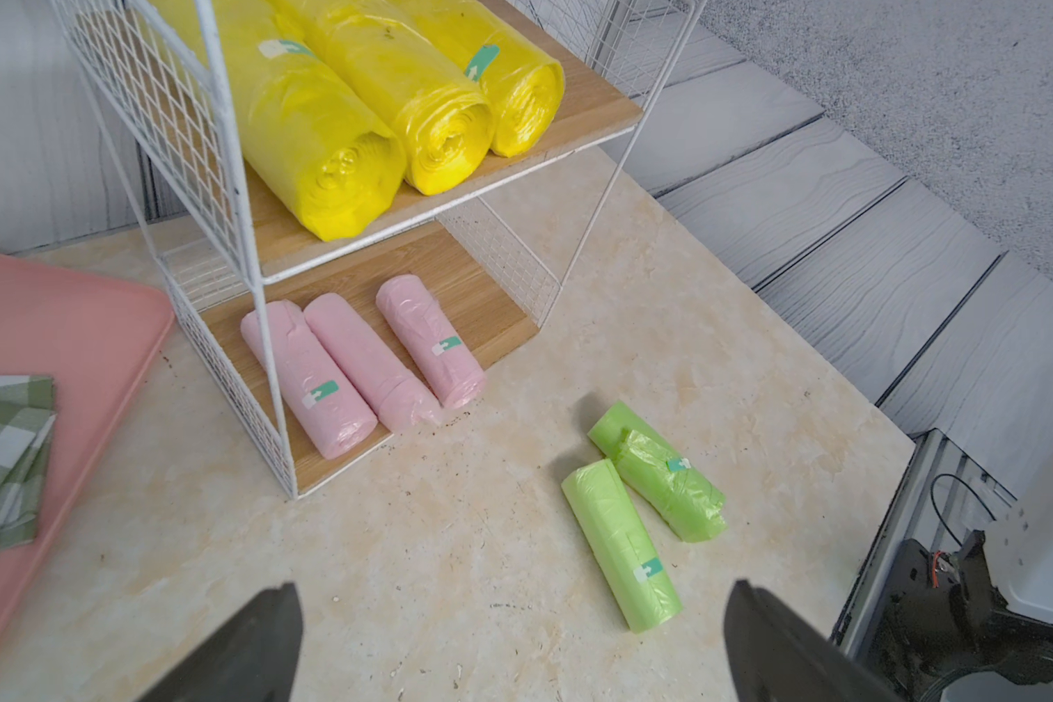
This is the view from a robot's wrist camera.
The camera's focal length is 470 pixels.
[request] What's the green roll at pixel (592, 488)'s width (cm)?
[reply] 5
[request] Let me know the depth of the pink tray at pixel (54, 334). (Unit: cm)
[reply] 38
[request] quick check: the green roll at pixel (592, 488) or the floor yellow roll at pixel (518, 76) closer to cam?
[reply] floor yellow roll
